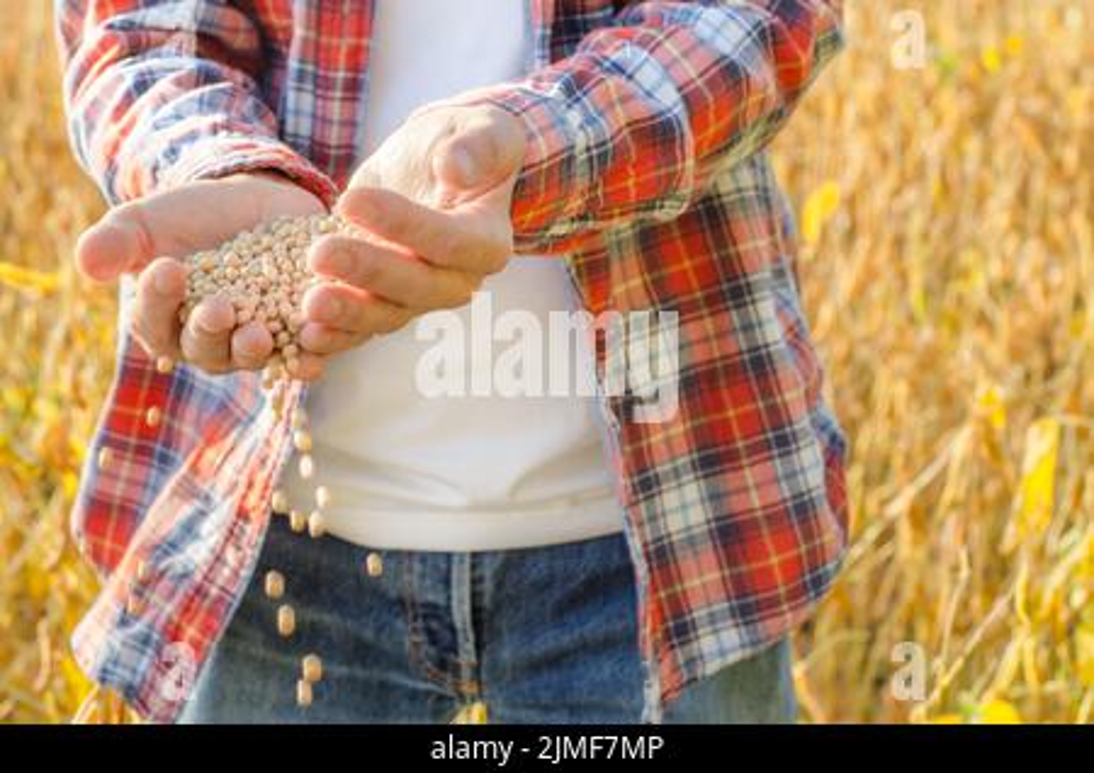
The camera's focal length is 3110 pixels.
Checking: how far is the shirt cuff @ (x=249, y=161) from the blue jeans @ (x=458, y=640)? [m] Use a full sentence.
The estimated distance from the blue jeans @ (x=458, y=640) to the shirt cuff @ (x=249, y=161) is 0.4 m.

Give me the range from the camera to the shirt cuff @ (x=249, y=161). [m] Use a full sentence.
Relative to the camera, the shirt cuff @ (x=249, y=161) sits at a depth of 1.8 m.

